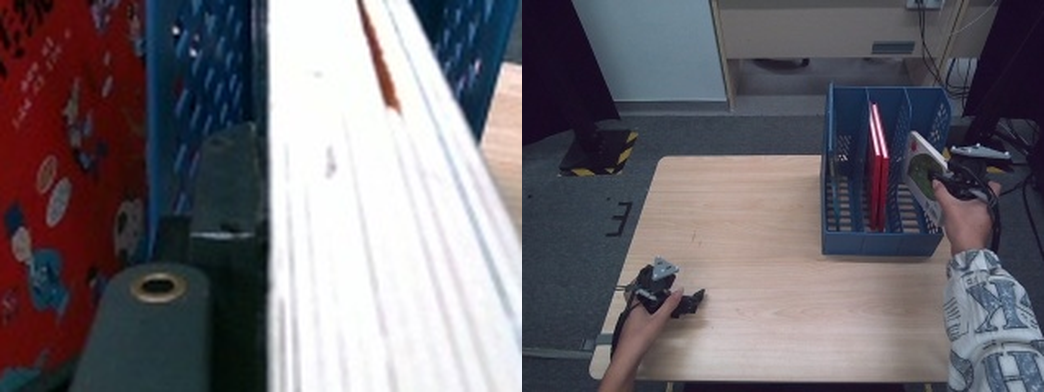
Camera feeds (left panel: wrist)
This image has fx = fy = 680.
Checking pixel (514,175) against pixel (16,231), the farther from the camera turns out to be pixel (514,175).
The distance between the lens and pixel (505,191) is 34.6 centimetres.
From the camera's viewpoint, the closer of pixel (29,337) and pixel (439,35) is pixel (29,337).
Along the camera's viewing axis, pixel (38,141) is 19.9 centimetres out.
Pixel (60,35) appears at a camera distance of 20.7 centimetres.
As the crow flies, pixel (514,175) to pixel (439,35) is 11.8 centimetres.
